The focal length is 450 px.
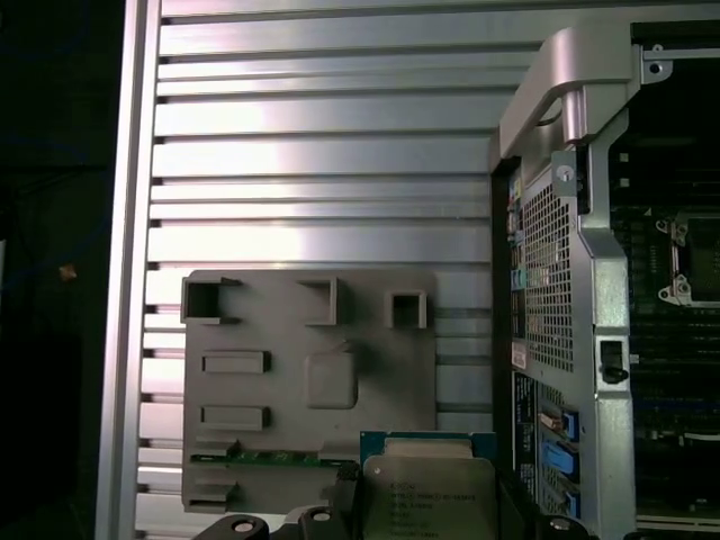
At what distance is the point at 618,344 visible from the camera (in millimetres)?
207

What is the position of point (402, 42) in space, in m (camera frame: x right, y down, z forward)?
(0.038, -0.212, 0.399)

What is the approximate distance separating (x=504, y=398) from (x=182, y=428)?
271 millimetres

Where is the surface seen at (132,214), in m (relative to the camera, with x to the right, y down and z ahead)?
(-0.217, -0.059, 0.421)

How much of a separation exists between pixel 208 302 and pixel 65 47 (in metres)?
1.579

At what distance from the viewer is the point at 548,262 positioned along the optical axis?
271 mm

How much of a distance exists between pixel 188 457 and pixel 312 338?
0.147 metres

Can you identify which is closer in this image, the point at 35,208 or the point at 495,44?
the point at 495,44

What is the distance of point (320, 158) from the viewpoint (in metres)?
0.400

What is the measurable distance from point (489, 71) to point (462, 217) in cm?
13.3

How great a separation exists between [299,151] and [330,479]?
0.944 feet

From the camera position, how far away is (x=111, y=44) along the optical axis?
1.452 metres

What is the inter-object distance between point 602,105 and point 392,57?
0.226m

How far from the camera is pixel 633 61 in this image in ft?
0.734

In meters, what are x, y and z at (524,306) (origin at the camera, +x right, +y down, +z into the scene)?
(0.118, 0.021, 0.320)

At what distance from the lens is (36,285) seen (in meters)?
1.407

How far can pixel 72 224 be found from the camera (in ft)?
4.650

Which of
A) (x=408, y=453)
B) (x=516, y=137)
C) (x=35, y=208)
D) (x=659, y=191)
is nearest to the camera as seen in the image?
(x=408, y=453)

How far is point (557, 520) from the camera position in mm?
117

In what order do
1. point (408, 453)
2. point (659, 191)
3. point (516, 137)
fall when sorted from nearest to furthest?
point (408, 453) < point (516, 137) < point (659, 191)

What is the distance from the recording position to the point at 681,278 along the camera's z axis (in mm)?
346

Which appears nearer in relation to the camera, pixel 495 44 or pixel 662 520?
pixel 662 520

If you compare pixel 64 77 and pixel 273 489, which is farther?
pixel 64 77
